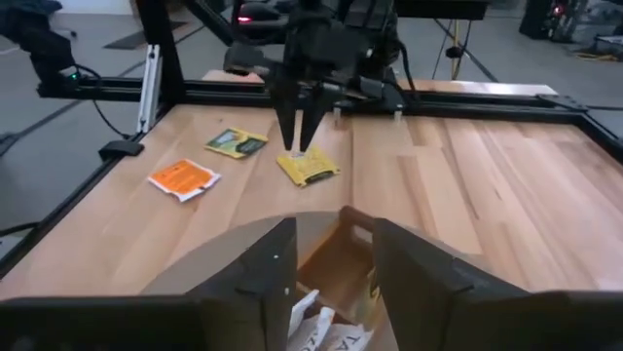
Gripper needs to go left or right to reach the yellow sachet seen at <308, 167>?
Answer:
My answer: left.
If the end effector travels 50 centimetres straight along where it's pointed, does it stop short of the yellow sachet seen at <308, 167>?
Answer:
no
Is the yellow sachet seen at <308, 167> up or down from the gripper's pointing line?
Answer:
Move the gripper down.
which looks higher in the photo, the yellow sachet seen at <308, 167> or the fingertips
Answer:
The yellow sachet seen at <308, 167> is higher in the photo.
